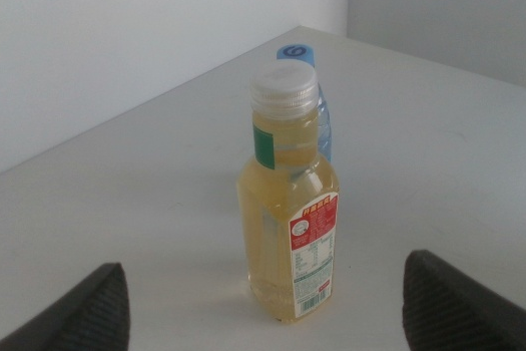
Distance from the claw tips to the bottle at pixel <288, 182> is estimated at 15.9 cm.
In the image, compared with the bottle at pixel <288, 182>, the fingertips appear lower.
